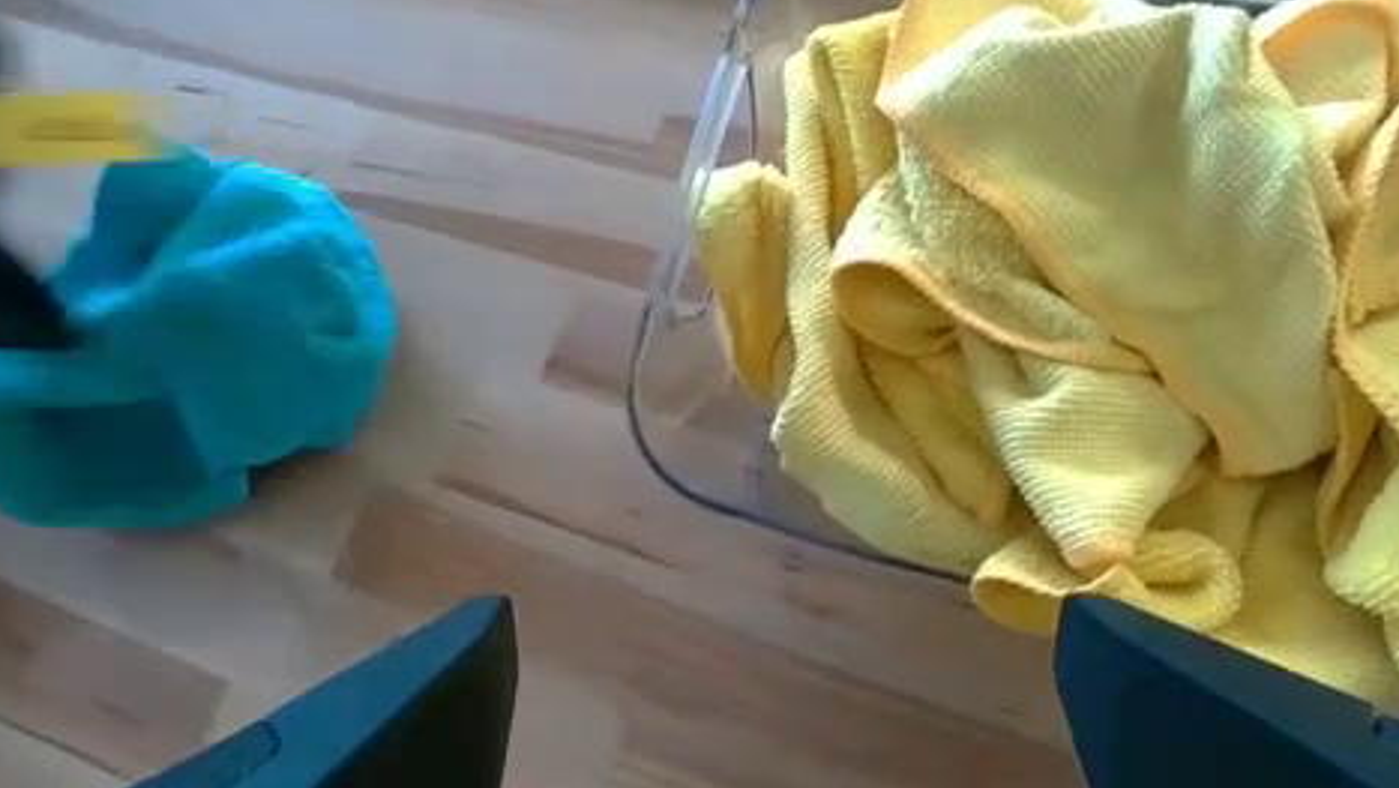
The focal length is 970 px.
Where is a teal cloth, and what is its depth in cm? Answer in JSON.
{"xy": [220, 289], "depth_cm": 29.3}
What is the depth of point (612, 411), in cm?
34.1
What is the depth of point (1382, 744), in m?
0.069
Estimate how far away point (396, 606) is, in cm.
33.4
